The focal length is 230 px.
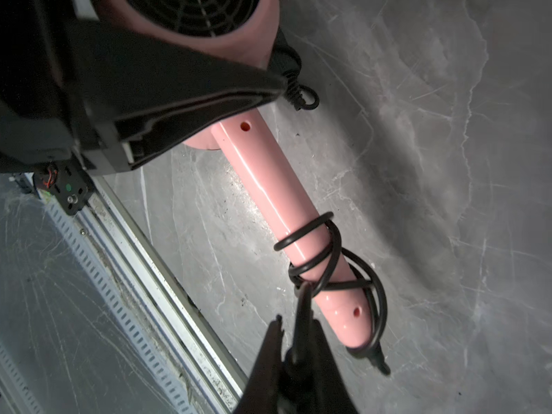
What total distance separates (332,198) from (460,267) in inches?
5.38

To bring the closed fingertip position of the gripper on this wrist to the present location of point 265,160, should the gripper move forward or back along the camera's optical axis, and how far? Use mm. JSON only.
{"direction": "forward", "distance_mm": 42}

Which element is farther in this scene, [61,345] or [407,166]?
[61,345]

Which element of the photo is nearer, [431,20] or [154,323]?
[431,20]

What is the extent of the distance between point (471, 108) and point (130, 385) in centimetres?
59.0

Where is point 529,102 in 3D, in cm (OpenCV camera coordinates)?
(21.2, -8.2, 18.0)

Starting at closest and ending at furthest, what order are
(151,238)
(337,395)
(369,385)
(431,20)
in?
(337,395) < (431,20) < (369,385) < (151,238)

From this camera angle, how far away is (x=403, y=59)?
207 millimetres

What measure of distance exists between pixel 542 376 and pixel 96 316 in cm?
58.9

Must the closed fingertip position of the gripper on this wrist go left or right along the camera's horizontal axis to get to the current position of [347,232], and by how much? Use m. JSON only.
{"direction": "right", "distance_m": 0.073}

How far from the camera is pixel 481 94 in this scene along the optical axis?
191 millimetres

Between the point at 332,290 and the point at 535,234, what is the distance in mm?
202

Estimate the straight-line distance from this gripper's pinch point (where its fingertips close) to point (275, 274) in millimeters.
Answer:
193

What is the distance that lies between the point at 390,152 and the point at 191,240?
0.867 feet

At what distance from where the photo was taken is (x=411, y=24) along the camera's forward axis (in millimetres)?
201

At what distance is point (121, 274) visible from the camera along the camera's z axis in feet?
1.229

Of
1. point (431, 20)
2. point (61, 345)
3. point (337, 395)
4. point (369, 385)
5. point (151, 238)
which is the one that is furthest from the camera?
point (61, 345)

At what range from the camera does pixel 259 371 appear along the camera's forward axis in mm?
69

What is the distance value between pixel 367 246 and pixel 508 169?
137 mm

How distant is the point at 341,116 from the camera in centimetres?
23.3

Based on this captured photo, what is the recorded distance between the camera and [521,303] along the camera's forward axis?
20.4 cm

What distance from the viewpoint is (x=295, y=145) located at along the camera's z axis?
0.254m

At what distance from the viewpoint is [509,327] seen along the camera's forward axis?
210 mm

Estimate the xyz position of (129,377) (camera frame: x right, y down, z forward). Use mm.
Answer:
(-243, 265, 407)

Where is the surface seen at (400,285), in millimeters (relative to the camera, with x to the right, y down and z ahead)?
(131, 76, 238)

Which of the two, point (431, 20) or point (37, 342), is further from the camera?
point (37, 342)

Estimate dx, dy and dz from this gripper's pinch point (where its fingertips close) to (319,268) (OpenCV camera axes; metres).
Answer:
(0.022, -0.014, 0.045)
